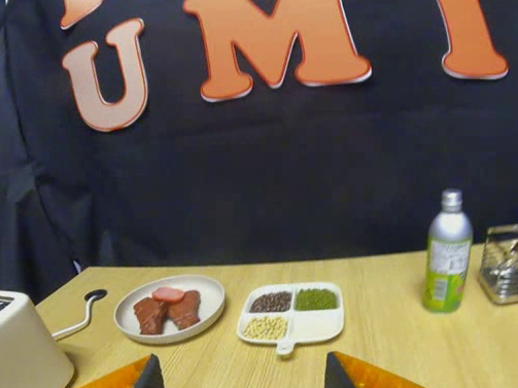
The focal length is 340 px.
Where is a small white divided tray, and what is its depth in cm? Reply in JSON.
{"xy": [312, 324], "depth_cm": 45.7}
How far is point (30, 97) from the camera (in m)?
0.91
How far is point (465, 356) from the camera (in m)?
0.32
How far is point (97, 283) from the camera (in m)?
0.75
